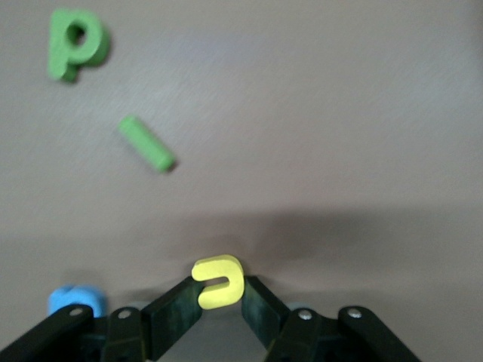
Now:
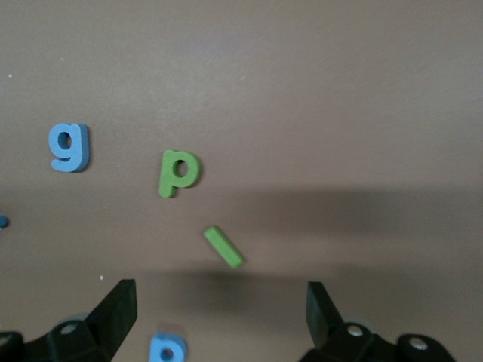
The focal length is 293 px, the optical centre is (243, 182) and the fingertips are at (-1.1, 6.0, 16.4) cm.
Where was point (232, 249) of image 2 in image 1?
[156, 144]
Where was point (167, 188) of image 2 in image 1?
[59, 64]
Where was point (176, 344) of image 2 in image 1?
[87, 294]
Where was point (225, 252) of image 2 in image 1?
[146, 147]
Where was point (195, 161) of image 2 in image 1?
[98, 24]
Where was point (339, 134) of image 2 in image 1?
out of view
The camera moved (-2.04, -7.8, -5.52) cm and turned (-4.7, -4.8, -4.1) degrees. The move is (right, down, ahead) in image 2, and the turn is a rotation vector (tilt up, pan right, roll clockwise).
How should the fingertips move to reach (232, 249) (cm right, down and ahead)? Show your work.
Match in image 1: (156, 144)
Lens distortion: small
Without the rotation = (156, 144) rotated by (4.7, 4.8, 4.1) degrees = (185, 115)
Shift in y = 115 - 249 = -134 px
Pixels from centre = 115 - 182 = -67 px
Depth = (focal length * move down - pixels from centre * move ahead) / shift = (293 * (-7.8) - (-67) * (-5.52)) / (-134) = (-2285.4 - 369.84) / (-134) = -2655.24 / (-134) = 19.8 cm
Right of the camera = (x - centre x) * depth / focal length = (232 - 243) * 19.8 / 293 = -0.7 cm
Down from the camera = (y - centre y) * depth / focal length = (249 - 182) * 19.8 / 293 = 4.5 cm
Offset = (right, down, depth) - fingertips = (-0.7, 4.5, 19.8) - (-1.1, 6.0, 16.4) = (0.4, -1.5, 3.4) cm
Between the fingers? no
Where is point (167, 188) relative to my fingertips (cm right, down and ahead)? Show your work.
Match in image 1: (59, 64)
Lens distortion: small
Without the rotation = (59, 64) rotated by (4.7, 4.8, 4.1) degrees = (95, 29)
Shift in y = 29 - 188 = -159 px
Pixels from centre = 29 - 182 = -153 px
Depth = (focal length * move down - pixels from centre * move ahead) / shift = (293 * (-7.8) - (-153) * (-5.52)) / (-159) = (-2285.4 - 844.56) / (-159) = -3129.96 / (-159) = 19.7 cm
Right of the camera = (x - centre x) * depth / focal length = (167 - 243) * 19.7 / 293 = -5.1 cm
Down from the camera = (y - centre y) * depth / focal length = (188 - 182) * 19.7 / 293 = 0.4 cm
Offset = (right, down, depth) - fingertips = (-5.1, 0.4, 19.7) - (-1.1, 6.0, 16.4) = (-4.0, -5.6, 3.3) cm
Between the fingers? no
